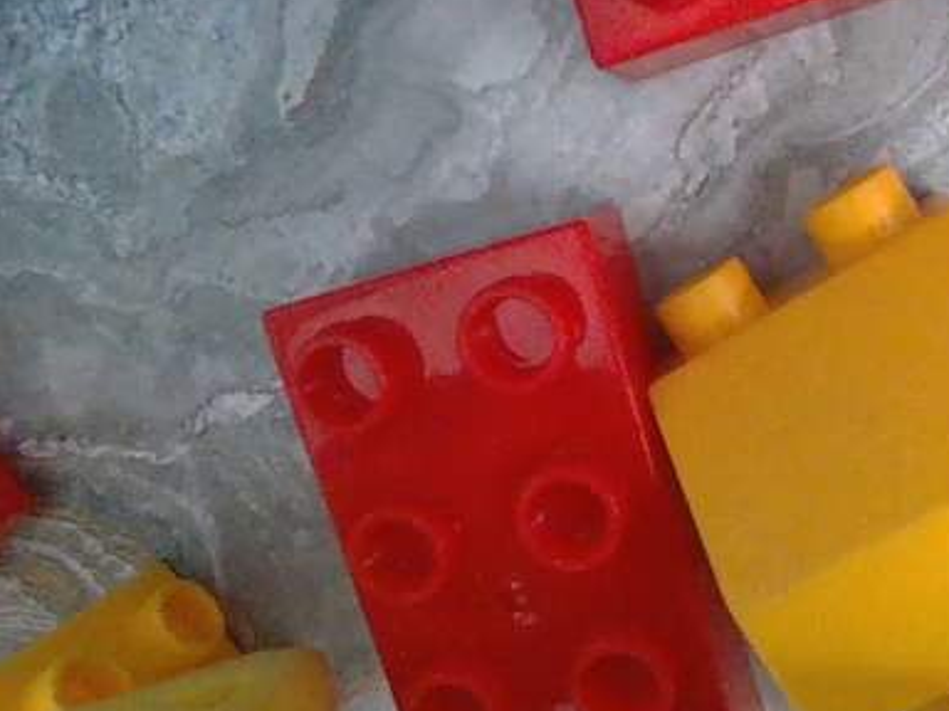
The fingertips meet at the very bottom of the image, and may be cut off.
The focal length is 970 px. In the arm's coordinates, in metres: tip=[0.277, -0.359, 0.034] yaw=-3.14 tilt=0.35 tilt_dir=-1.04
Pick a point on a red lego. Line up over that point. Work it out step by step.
Red lego: at (567, 662)
Spot straight below the gripper: (616, 701)
Gap right in the image ~ -0.004 m
Gap up in the image ~ 0.006 m
Image right, in the arm's axes = (cos(yaw), sin(yaw)) = (cos(-3.14), sin(-3.14)) = (-1.000, -0.002)
Image up, in the arm's axes = (-sin(yaw), cos(yaw)) = (0.002, -1.000)
Move = gap right * image right + gap up * image up = -0.004 * (-1.000, -0.002) + 0.006 * (0.002, -1.000) = (0.004, -0.006) m
New position = tip + move = (0.277, -0.359) + (0.004, -0.006) = (0.281, -0.365) m
Distance to move = sqrt(0.004**2 + (-0.006)**2) = 0.007 m
Lined up to begin with (within 0.02 m)? 0.007 < 0.02, so yes
